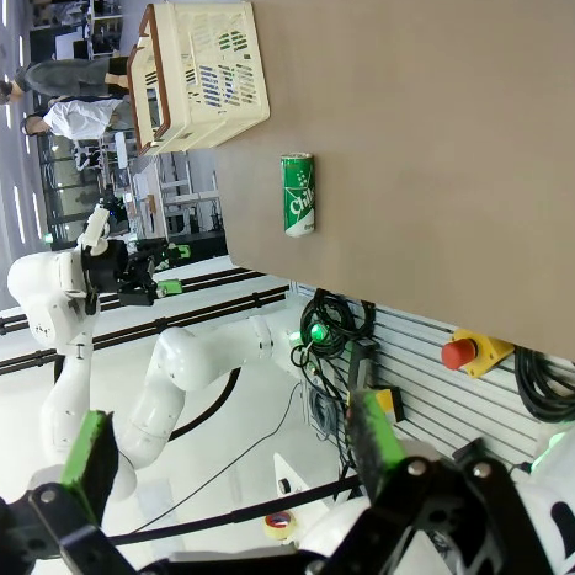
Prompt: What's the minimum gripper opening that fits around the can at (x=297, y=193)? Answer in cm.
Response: 5.1cm

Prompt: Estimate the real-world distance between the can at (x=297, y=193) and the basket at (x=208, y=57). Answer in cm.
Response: 31.0cm

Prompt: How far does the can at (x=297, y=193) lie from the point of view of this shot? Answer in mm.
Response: 710mm

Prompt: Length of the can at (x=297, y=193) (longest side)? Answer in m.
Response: 0.138m

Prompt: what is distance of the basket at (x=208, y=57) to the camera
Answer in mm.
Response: 738mm

